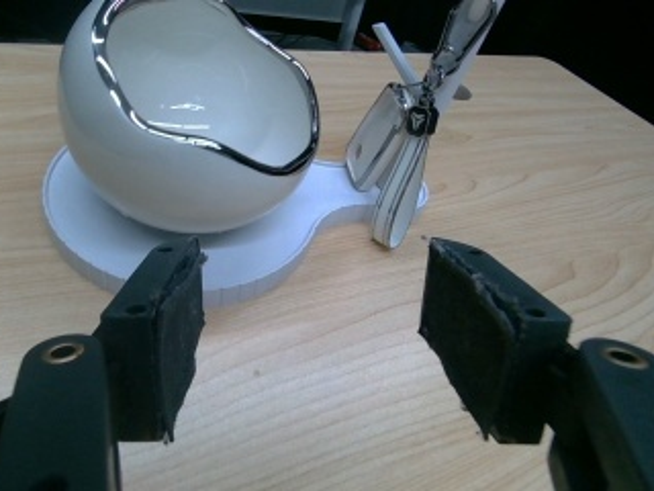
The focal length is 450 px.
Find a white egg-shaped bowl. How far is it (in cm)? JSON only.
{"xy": [189, 111], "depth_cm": 27.6}
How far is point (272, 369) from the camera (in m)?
0.222
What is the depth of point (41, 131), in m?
0.313
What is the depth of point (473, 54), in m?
0.246
